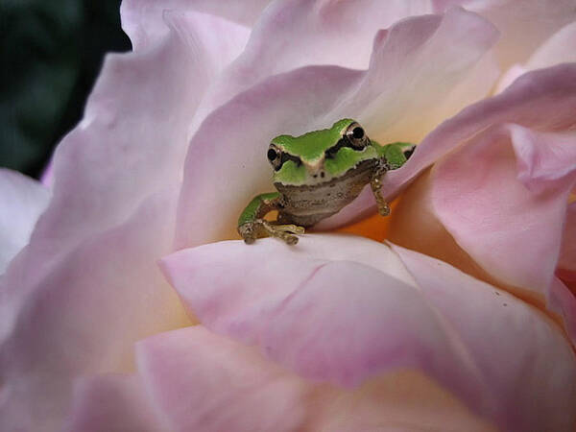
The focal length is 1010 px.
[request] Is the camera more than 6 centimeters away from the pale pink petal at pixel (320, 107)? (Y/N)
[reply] Y
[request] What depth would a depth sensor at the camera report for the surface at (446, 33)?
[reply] About 11.8 centimeters
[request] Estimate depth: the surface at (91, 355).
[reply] About 11.0 centimeters
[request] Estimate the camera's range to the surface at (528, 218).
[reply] About 11.1 centimeters
